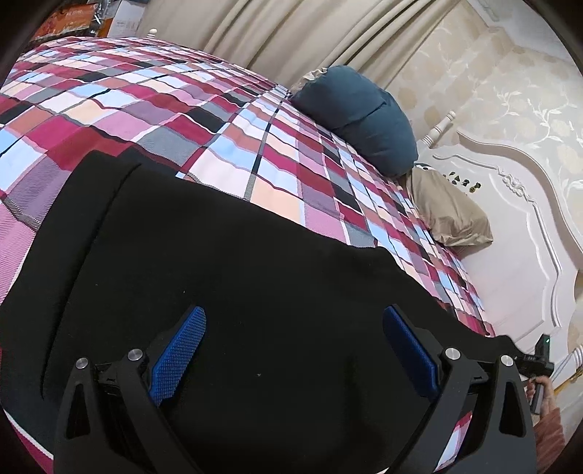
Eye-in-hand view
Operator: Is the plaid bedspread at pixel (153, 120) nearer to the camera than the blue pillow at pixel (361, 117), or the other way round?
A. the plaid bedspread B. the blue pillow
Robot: A
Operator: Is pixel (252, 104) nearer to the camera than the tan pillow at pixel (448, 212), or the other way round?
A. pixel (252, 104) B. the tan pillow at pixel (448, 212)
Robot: A
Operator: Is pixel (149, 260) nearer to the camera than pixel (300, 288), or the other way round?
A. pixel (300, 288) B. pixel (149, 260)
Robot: B
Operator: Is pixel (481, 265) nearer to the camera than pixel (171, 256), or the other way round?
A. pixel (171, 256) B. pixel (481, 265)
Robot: A
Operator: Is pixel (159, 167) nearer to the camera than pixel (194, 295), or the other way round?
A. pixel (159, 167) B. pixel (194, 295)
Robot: B
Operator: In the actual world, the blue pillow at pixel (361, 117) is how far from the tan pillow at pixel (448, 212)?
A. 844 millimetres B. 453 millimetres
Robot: B
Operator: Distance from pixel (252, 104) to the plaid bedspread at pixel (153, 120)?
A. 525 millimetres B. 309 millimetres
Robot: B
